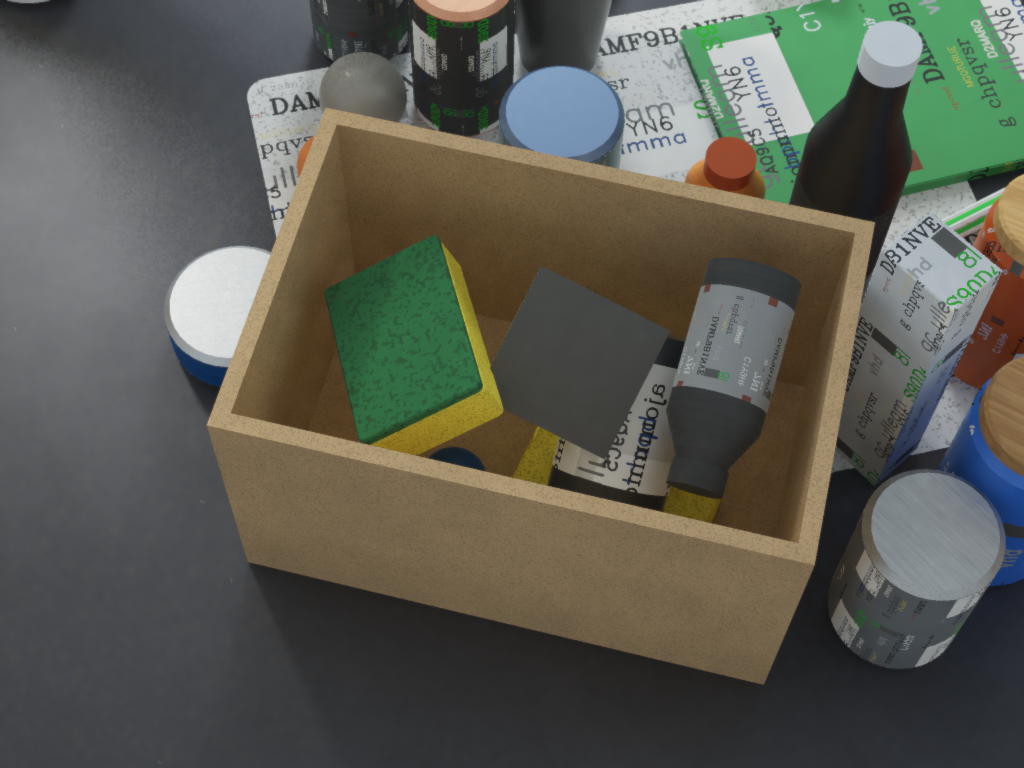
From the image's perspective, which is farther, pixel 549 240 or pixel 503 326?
pixel 503 326

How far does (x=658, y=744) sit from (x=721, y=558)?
0.16m

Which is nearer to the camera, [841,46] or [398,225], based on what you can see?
[398,225]

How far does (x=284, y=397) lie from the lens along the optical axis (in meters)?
0.96

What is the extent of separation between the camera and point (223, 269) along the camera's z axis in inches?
41.56

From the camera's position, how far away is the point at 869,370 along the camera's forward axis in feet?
3.13

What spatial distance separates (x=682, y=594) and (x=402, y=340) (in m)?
0.20

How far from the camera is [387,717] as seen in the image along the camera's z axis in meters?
0.96

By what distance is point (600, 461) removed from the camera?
3.031 feet

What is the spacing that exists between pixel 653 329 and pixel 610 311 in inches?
0.96

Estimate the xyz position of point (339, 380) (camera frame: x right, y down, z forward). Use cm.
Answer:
(-10.4, -0.2, 105.7)

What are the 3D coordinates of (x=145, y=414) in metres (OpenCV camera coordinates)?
(-0.220, 0.018, 1.048)

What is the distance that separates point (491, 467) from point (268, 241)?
21.4cm

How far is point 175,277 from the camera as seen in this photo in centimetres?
105.7

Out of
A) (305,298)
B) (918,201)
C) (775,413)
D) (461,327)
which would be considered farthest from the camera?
(918,201)

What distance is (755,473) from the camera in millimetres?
1031

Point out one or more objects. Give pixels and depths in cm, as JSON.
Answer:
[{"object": "box", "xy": [910, 342], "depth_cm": 90.4}, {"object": "can", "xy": [915, 568], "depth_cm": 88.8}]

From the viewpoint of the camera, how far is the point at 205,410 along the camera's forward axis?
1.05 metres
